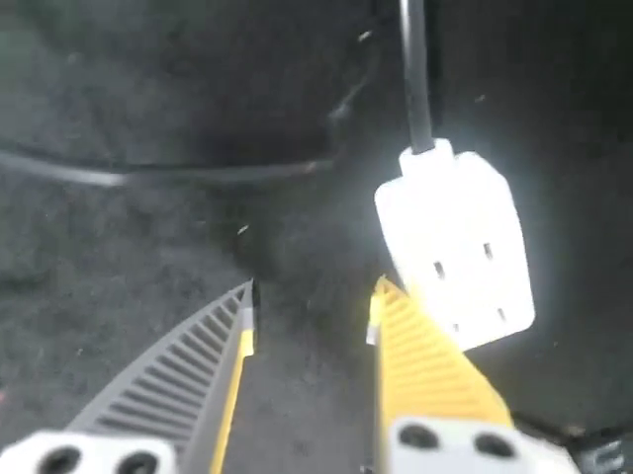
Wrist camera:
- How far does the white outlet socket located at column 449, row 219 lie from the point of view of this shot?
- 10.9 centimetres
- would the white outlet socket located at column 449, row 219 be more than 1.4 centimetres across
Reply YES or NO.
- YES
